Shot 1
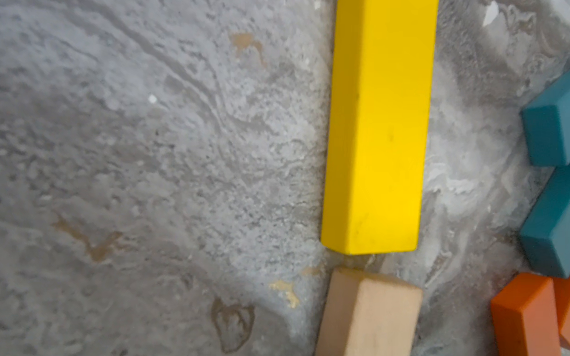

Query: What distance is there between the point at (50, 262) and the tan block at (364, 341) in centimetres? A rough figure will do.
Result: About 8 centimeters.
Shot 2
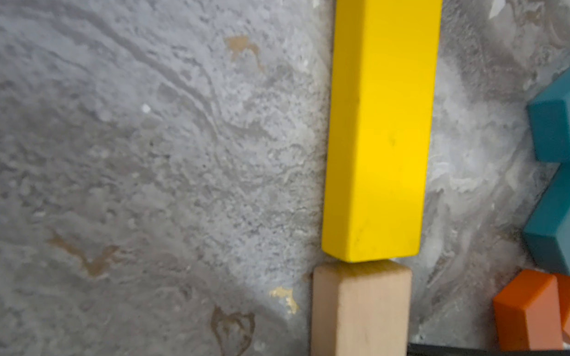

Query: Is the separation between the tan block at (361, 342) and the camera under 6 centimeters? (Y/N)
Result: N.
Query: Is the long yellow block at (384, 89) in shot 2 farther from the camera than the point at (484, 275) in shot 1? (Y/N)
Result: N.
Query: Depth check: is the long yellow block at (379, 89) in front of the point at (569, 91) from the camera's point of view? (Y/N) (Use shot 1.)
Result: Y.
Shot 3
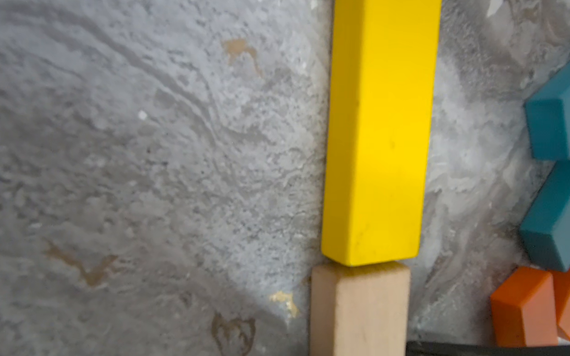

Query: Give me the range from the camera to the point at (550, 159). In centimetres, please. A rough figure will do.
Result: About 14 centimeters.
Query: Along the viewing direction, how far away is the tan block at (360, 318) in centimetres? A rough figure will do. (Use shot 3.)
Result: About 9 centimeters.
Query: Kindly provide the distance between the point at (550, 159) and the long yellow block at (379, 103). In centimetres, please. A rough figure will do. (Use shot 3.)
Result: About 12 centimeters.
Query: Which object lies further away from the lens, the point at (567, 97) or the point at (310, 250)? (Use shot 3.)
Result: The point at (567, 97).
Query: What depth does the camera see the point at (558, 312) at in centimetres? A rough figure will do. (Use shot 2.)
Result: About 15 centimeters.
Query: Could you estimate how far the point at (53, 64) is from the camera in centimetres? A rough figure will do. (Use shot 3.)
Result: About 7 centimeters.
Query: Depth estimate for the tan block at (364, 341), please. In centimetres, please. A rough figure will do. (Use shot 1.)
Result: About 9 centimeters.
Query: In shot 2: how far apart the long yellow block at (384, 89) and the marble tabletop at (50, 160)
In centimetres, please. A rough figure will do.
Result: About 8 centimeters.
